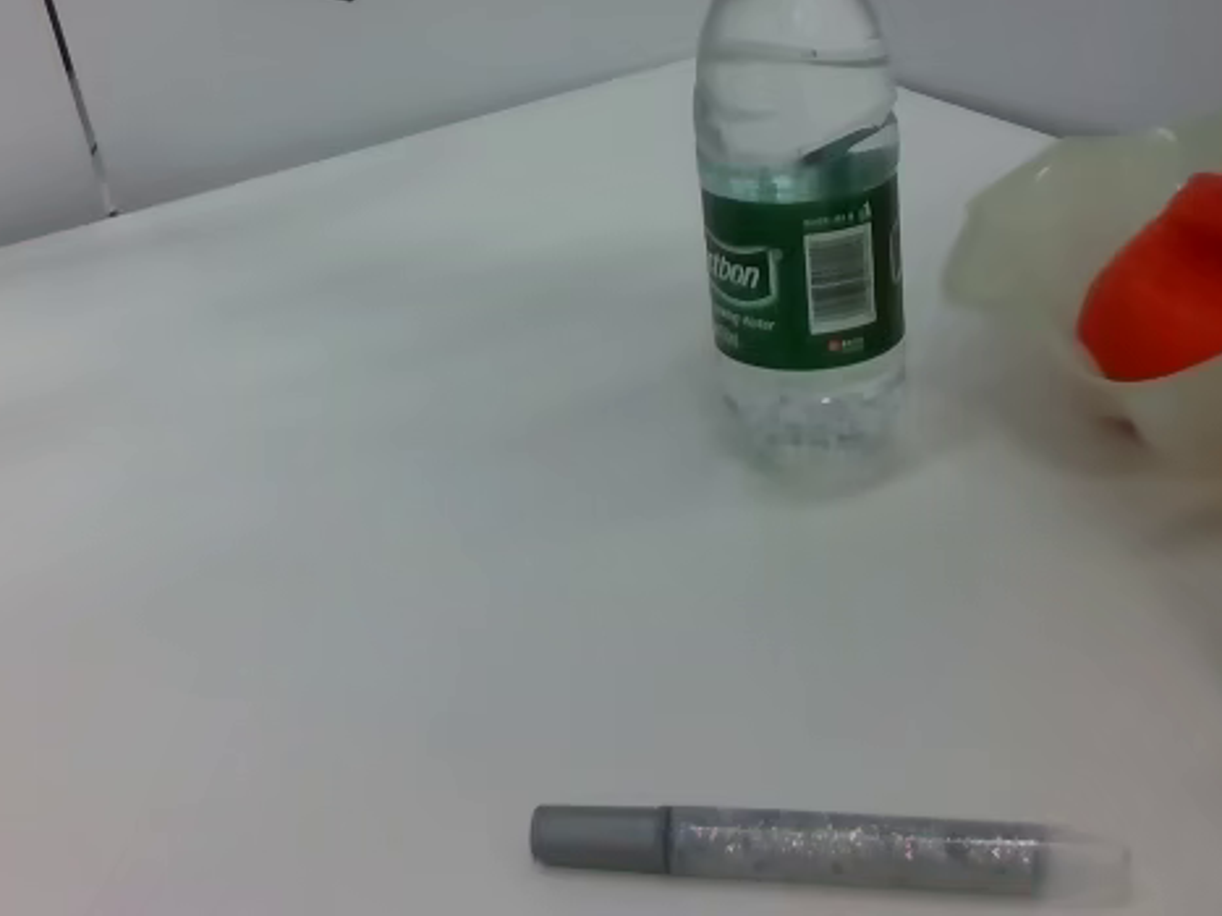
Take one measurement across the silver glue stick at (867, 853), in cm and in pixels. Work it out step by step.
Actual span ≈ 13.0 cm
Edges: (529, 835), (1127, 867)
Span in pixels = √((1127 − 529)² + (867 − 835)²) = 599 px
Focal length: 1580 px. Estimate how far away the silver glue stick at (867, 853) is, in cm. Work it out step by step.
Depth = focal length × actual span / span in pixels = 1580 × 13.0 / 599 = 34.3 cm
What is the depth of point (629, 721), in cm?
41.0
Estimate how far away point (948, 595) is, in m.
0.437
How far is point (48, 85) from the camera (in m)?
0.863
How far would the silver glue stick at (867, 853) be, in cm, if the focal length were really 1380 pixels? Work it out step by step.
Depth = focal length × actual span / span in pixels = 1380 × 13.0 / 599 = 29.9 cm
